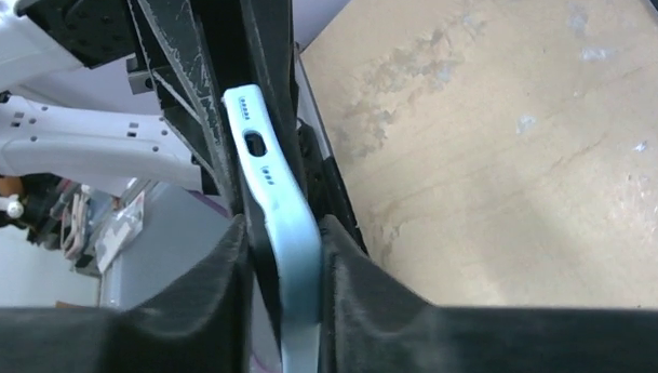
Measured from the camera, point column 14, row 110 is 15.7 inches away.
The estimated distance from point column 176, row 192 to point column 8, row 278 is 86.6 inches.
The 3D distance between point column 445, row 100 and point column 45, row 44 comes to 13.3 inches.
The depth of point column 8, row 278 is 93.4 inches.
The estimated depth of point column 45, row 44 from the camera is 11.3 inches.
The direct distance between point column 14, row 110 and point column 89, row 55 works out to 6.7 inches.
